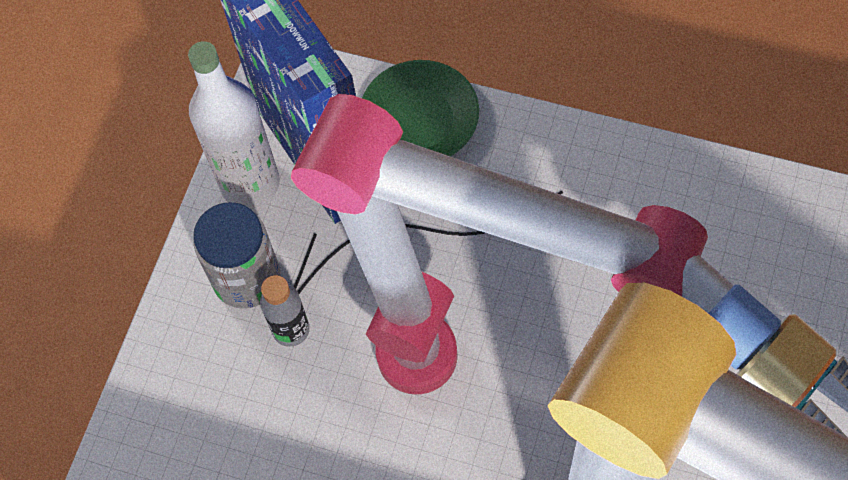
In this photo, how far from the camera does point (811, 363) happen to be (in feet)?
4.416

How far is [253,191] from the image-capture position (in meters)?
1.735

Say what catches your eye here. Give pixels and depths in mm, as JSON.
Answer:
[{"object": "bottle", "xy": [231, 132], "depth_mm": 1603}, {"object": "plate", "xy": [428, 104], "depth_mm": 1816}]

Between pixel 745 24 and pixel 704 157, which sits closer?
pixel 704 157

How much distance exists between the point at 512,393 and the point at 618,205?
10.74 inches

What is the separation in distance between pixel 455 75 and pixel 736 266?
422 mm

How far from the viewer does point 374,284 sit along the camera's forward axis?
1434 mm

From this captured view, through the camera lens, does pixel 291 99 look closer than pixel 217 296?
Yes

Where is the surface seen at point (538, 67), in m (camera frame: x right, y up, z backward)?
(0.203, 0.306, -2.546)

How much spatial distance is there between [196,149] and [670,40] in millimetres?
860

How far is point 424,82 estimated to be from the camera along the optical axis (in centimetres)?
182.5

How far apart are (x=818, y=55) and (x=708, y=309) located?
1299 millimetres

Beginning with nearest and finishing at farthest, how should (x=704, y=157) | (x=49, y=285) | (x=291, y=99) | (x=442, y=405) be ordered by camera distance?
(x=291, y=99)
(x=442, y=405)
(x=704, y=157)
(x=49, y=285)

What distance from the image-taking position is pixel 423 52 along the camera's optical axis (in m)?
2.572

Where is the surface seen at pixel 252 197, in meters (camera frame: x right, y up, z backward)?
(-0.209, 0.052, -1.748)

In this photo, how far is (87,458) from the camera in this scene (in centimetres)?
165.3

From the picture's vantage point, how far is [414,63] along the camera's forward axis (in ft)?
5.979

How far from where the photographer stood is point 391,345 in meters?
1.549
